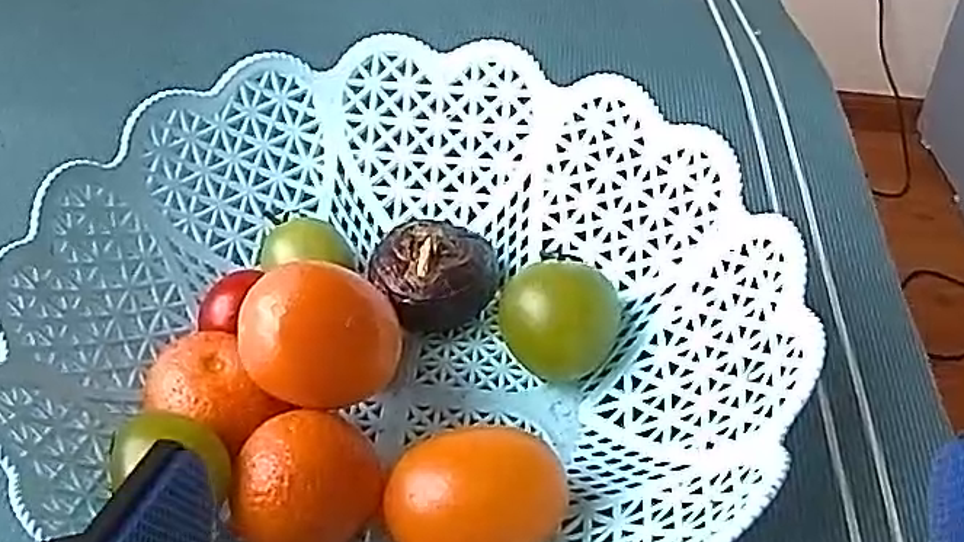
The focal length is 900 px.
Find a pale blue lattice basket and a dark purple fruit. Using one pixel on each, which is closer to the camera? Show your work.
Pale blue lattice basket: at (671, 446), depth: about 22.4 cm
Dark purple fruit: at (436, 275), depth: about 25.7 cm
Comparison: 22.4 < 25.7
Closer to the camera: pale blue lattice basket
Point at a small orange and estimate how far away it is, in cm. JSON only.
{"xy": [307, 486], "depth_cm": 18.6}
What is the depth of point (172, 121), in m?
0.264
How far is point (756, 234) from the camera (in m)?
0.246
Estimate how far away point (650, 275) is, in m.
0.269
